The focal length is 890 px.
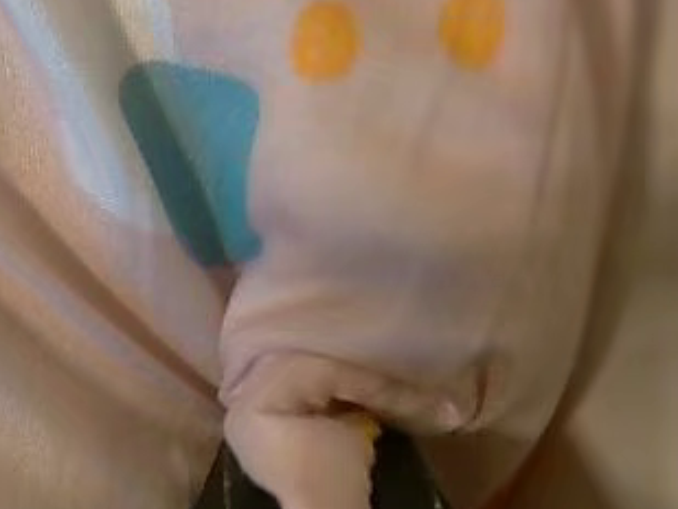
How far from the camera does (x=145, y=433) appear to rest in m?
0.088

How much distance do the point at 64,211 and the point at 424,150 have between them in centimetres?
3.4

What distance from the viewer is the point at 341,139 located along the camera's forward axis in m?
0.079

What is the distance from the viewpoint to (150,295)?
0.086 m

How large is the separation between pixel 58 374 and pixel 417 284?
0.119 feet

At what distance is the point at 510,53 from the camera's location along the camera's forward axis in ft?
0.268

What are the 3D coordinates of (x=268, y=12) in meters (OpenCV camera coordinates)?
(-0.006, -0.021, 0.078)

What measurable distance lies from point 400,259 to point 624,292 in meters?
0.027

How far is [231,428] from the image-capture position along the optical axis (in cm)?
7.6

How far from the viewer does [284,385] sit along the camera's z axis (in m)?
0.077

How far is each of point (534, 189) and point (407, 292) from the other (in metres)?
0.015

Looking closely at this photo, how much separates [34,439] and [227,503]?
0.88 inches

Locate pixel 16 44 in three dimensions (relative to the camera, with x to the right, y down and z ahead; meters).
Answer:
(-0.030, -0.019, 0.081)

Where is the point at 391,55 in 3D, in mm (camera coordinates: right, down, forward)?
(4, -17, 78)

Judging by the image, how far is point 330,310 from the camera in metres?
0.079

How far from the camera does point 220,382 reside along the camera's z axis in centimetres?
8.7

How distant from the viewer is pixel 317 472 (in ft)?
0.244
